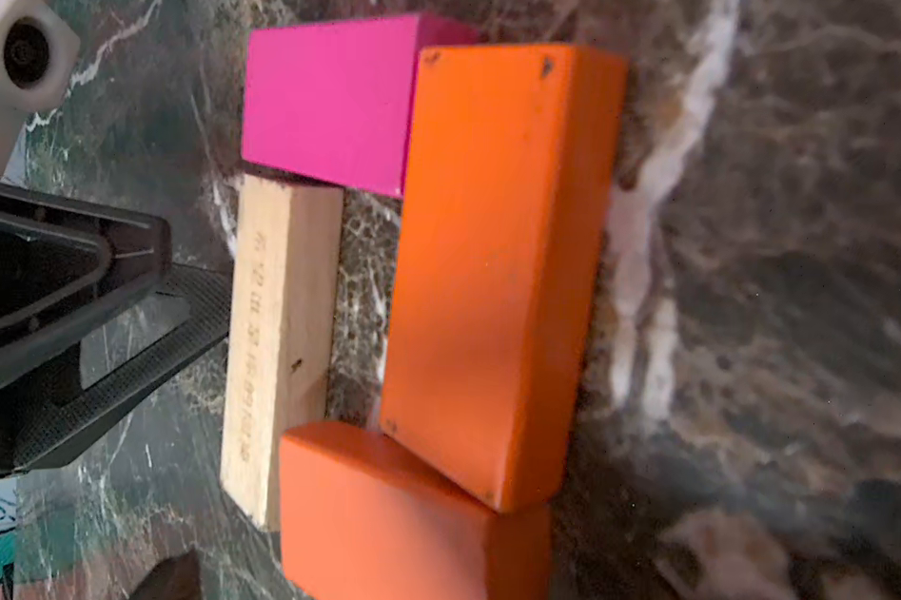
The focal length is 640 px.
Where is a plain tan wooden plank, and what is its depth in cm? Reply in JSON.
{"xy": [284, 282], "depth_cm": 13.8}
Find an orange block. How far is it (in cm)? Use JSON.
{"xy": [513, 140], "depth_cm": 8.8}
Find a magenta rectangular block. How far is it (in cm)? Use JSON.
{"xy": [329, 76], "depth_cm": 12.2}
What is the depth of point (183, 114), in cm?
22.2
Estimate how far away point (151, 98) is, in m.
0.249
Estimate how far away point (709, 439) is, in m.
0.081
